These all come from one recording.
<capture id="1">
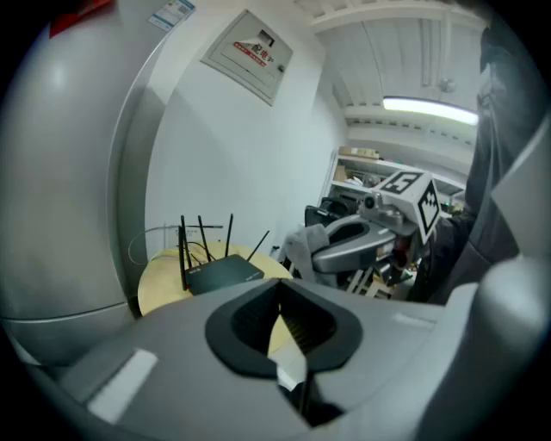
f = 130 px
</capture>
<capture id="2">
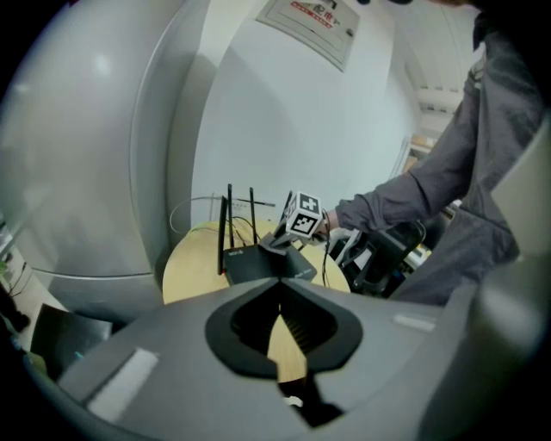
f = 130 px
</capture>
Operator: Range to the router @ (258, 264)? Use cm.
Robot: 33.6
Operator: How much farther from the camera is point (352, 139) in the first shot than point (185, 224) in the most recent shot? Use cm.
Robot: 109.6
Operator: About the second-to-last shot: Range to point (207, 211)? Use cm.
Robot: 61.0
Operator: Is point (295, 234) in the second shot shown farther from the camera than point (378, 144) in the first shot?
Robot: nope
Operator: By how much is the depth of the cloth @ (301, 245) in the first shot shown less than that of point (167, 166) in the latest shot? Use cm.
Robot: 37.1
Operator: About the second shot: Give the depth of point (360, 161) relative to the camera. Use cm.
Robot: 71.2
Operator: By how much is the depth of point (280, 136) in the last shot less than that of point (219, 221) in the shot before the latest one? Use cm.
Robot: 19.3
